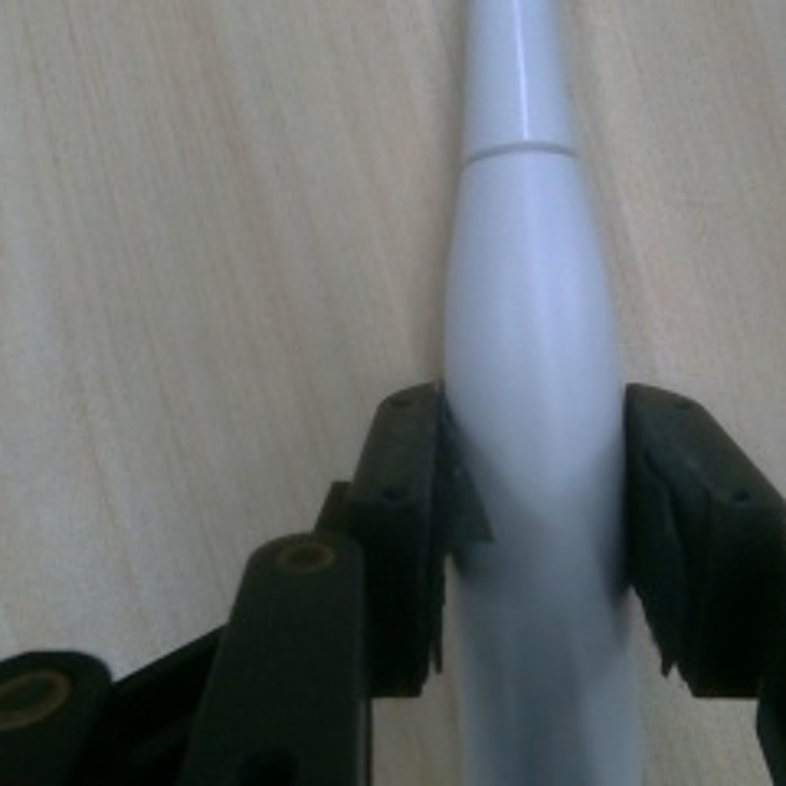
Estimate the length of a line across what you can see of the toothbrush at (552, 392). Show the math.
Actual size: about 2.1 cm
Edge pixels: (451, 398), (621, 389)
Size in pixels = sqrt((621 - 451)^2 + (398 - 389)^2) = 170 px
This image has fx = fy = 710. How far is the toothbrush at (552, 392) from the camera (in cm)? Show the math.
Depth = focal length * actual size / size in pixels = 710 * 2.1 / 170 = 8.8 cm
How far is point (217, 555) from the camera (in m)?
0.115
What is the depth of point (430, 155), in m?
0.114
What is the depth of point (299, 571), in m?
0.066
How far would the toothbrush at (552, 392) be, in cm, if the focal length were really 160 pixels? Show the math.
Depth = focal length * actual size / size in pixels = 160 * 2.1 / 170 = 2.0 cm
